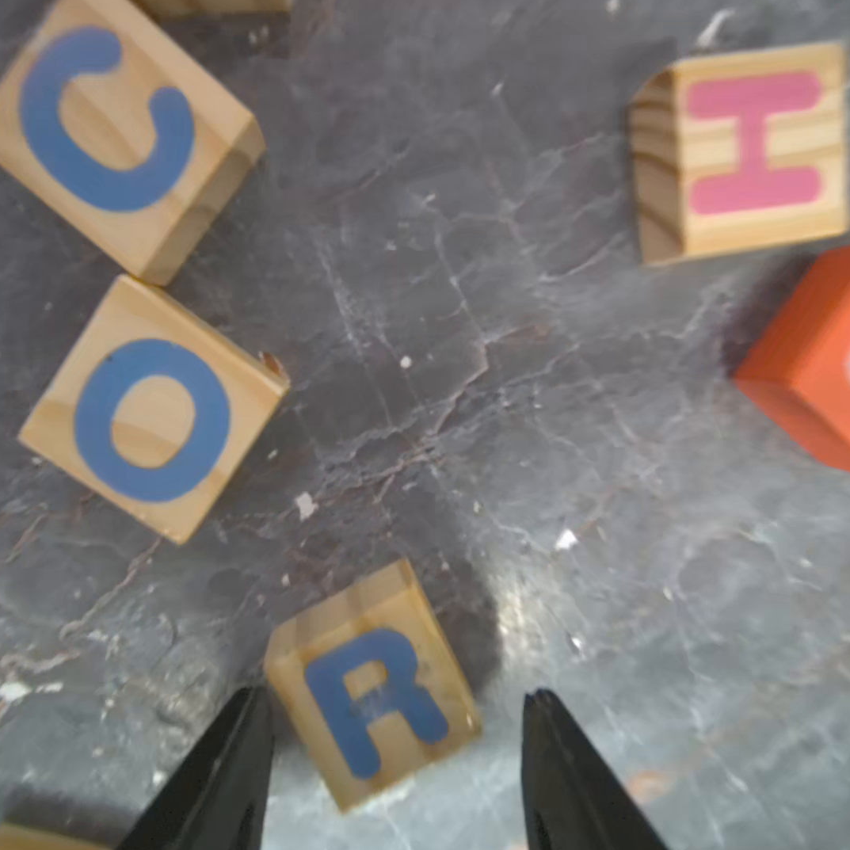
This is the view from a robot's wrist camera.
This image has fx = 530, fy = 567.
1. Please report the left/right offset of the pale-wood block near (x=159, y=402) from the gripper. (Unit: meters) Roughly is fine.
left 0.04 m
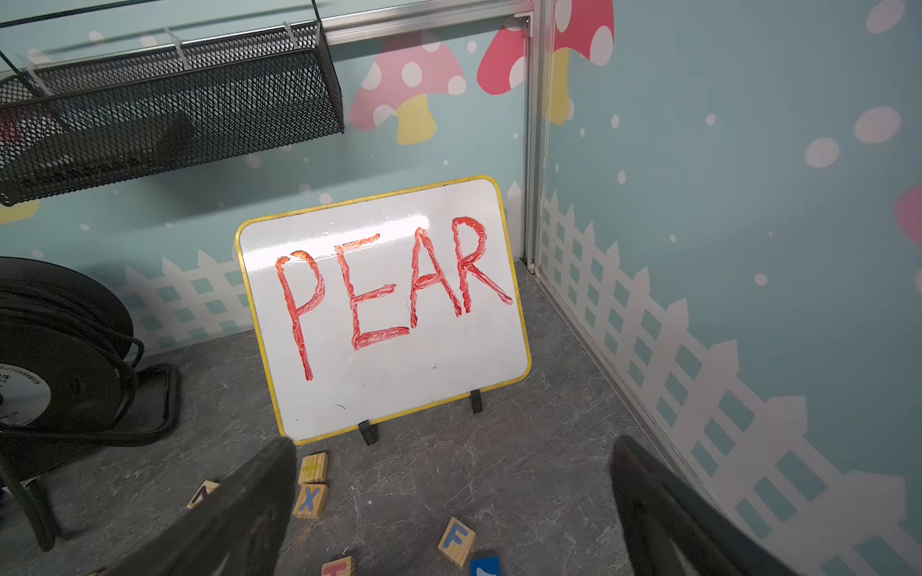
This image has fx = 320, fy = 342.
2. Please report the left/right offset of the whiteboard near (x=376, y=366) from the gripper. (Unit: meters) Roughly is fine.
left 0.11 m
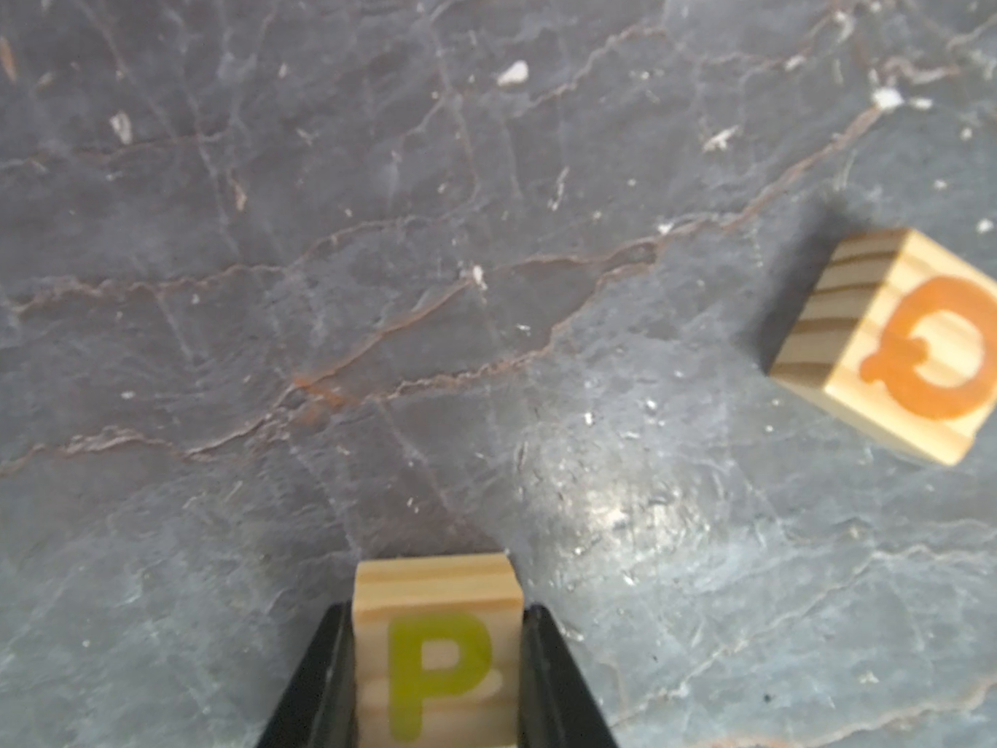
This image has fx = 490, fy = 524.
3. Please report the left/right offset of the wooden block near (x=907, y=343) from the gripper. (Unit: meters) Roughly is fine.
right 0.08 m
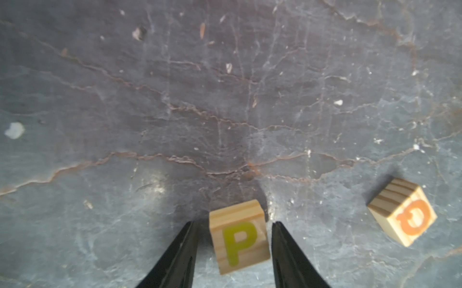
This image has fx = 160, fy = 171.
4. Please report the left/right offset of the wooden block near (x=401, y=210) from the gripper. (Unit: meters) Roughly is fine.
right 0.11 m
